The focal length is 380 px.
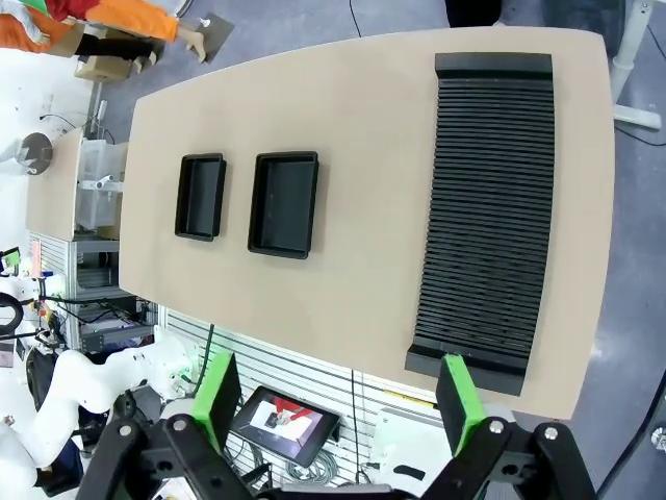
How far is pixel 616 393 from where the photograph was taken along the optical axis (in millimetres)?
1072

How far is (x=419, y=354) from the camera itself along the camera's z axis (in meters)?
0.527

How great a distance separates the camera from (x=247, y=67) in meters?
0.740

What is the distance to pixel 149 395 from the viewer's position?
2560mm

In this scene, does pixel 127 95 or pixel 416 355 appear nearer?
pixel 416 355

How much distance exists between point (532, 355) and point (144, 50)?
3.102 metres

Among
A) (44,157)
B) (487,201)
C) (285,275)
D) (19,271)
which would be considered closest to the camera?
(487,201)

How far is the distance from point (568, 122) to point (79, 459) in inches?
134.17

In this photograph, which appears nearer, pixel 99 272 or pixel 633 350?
pixel 633 350

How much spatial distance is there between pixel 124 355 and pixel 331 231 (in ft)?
2.386

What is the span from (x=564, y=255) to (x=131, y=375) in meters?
1.055

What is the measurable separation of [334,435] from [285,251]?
0.465 m

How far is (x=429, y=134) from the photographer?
0.552 meters

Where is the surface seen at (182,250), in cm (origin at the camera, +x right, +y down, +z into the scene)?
(-36.2, -2.6, 86.0)

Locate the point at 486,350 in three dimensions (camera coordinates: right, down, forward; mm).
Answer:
(224, 129, 500)

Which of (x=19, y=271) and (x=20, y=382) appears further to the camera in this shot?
(x=20, y=382)

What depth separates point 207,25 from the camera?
2.028 meters

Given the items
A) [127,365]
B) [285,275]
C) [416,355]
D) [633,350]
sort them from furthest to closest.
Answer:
1. [633,350]
2. [127,365]
3. [285,275]
4. [416,355]

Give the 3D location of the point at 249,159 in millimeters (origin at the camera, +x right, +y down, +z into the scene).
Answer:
(-170, -209, 739)

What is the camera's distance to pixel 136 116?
976 mm

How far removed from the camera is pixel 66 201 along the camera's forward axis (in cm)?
162.0

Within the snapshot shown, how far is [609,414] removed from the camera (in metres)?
1.084

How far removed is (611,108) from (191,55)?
8.070ft
